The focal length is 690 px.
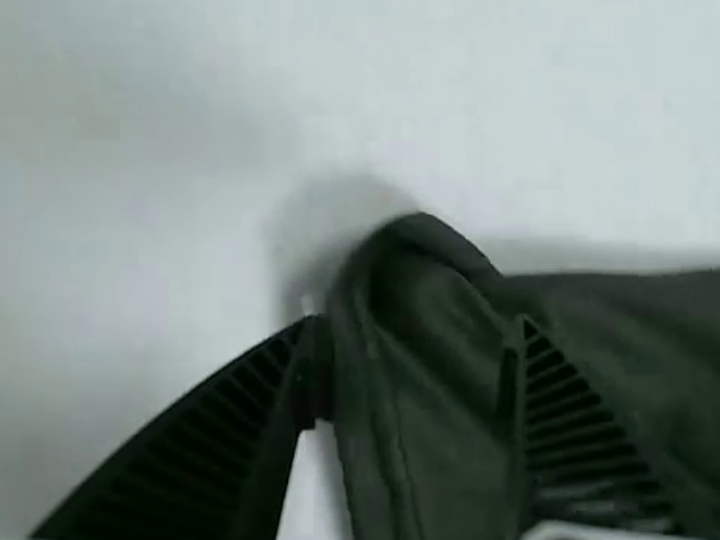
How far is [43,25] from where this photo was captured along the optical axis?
18.0 cm

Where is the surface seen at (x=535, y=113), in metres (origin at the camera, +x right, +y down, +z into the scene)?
(0.045, -0.040, 0.177)

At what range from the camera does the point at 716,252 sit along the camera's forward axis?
0.598 ft

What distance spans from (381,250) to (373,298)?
1.3cm

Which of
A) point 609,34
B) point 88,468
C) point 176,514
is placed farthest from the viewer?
point 88,468

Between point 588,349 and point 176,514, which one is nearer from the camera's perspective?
point 176,514

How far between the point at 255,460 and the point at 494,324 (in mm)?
97

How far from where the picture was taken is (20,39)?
7.13 inches

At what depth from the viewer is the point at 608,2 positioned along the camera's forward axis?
169mm

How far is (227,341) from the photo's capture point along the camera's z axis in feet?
0.65

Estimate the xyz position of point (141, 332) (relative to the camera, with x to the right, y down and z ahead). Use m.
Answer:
(-0.062, 0.018, 0.198)

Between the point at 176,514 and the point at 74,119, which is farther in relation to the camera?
the point at 74,119

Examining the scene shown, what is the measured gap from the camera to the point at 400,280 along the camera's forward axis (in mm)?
181

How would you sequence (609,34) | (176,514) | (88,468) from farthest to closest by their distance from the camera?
(88,468) → (609,34) → (176,514)

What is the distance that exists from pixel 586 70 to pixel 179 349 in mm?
133

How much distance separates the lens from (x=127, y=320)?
0.20 m

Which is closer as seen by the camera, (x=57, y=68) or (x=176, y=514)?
(x=176, y=514)

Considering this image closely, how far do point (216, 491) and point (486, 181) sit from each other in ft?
0.38

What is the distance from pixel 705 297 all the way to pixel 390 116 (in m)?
0.10

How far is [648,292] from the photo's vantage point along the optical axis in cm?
18.4

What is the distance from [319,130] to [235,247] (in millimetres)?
40

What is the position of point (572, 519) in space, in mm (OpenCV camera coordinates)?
(25, 29, 82)

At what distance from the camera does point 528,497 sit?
0.09 metres
